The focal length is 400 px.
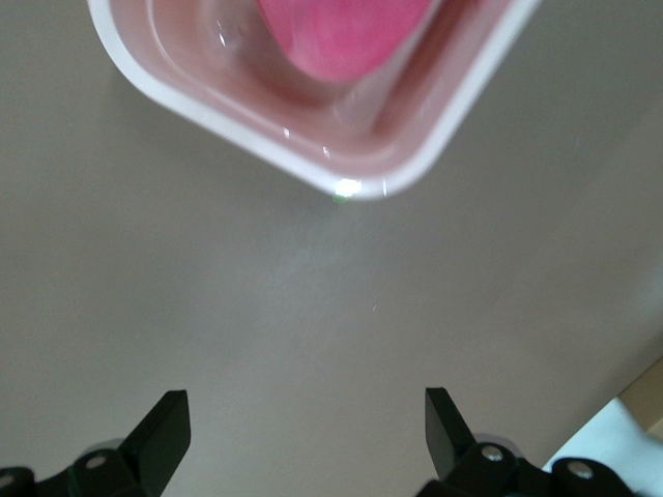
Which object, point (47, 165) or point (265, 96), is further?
point (47, 165)

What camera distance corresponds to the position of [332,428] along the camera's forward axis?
546 mm

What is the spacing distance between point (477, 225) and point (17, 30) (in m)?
0.477

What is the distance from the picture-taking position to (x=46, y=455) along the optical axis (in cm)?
57.1

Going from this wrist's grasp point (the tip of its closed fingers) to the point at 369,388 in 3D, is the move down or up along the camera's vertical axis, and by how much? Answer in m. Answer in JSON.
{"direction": "down", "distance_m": 0.120}

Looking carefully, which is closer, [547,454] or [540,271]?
[540,271]

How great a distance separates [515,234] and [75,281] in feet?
1.640

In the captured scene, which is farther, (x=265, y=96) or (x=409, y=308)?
(x=409, y=308)

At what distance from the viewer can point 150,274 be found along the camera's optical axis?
456 mm

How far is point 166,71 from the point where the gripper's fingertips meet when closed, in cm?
22.8

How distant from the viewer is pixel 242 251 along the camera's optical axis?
17.48 inches

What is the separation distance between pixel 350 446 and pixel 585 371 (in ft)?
1.070

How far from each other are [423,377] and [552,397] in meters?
0.178

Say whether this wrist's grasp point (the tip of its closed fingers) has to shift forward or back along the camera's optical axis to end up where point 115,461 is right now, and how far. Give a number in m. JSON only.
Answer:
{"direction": "back", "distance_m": 0.060}

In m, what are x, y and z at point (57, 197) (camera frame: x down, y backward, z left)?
(-0.056, -0.421, 0.293)

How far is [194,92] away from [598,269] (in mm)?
451

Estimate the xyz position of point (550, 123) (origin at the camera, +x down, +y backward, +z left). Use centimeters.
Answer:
(-12.3, -38.7, -21.1)

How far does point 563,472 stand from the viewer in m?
0.094

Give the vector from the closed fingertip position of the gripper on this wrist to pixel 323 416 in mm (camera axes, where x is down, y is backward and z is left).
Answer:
(165, -375, 3)

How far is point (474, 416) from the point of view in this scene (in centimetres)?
53.9

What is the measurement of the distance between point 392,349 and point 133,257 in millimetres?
322

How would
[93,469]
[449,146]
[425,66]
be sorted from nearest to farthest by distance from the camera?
[93,469]
[425,66]
[449,146]

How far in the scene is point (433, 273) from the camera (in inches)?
17.84

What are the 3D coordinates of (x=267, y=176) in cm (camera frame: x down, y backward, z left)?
(-7.5, -41.0, 6.8)

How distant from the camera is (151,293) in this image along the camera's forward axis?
0.466 m

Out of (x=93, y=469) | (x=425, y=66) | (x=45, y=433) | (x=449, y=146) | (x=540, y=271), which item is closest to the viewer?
(x=93, y=469)

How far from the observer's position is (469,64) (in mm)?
247
